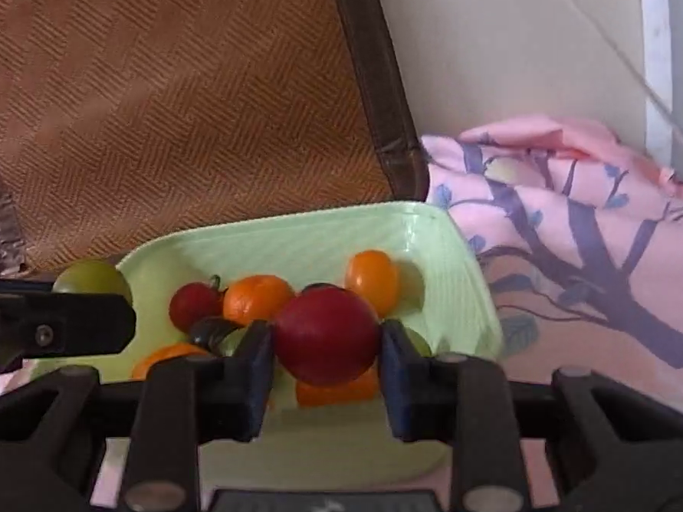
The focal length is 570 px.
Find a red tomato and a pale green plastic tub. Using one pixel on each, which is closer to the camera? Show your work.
Red tomato: pixel (326, 334), depth ≈ 13.1 cm
Pale green plastic tub: pixel (334, 444), depth ≈ 16.6 cm
Depths: 13.1 < 16.6
Answer: red tomato
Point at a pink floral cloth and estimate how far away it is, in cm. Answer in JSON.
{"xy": [611, 268], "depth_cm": 29.2}
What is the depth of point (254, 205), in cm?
45.3
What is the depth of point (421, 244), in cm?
29.1
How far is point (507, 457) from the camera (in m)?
0.064
